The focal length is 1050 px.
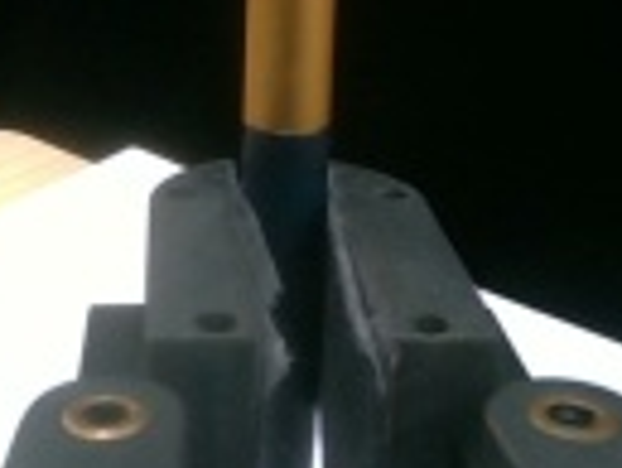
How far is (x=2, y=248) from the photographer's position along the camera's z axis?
0.487 meters

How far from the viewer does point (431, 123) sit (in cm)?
126.3

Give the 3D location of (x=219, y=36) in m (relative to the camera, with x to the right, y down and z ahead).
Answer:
(-0.123, -0.259, 1.354)

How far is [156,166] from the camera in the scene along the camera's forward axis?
607 millimetres

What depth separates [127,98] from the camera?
4.773ft

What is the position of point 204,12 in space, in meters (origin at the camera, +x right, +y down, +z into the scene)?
(-0.141, -0.291, 1.353)

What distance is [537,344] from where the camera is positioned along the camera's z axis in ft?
1.713

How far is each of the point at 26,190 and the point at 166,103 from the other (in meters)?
0.857

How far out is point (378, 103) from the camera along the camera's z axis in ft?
4.212

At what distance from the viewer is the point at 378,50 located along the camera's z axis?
4.138ft

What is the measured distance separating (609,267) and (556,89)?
21.2cm

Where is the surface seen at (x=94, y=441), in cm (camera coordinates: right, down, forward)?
(-1.4, 1.3, 6.7)

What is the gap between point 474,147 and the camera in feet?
4.098

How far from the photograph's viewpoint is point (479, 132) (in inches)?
48.87
